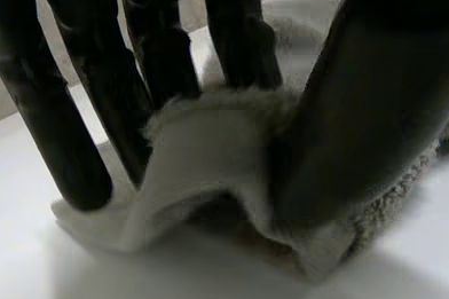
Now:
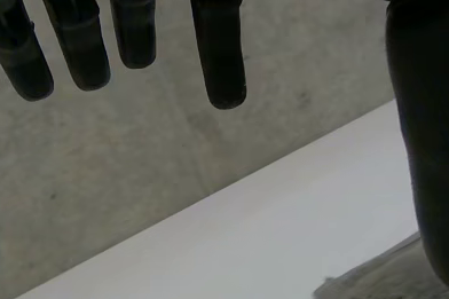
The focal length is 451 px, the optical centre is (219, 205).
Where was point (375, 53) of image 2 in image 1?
out of view
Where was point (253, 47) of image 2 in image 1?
out of view
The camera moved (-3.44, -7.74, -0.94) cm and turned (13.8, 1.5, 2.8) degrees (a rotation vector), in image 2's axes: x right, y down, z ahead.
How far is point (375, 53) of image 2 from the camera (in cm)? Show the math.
Match in image 1: out of view, so can't triangulate
Depth ≈ 79.1 cm
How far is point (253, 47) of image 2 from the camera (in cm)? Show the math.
Match in image 1: out of view, so can't triangulate
Depth ≈ 69.6 cm
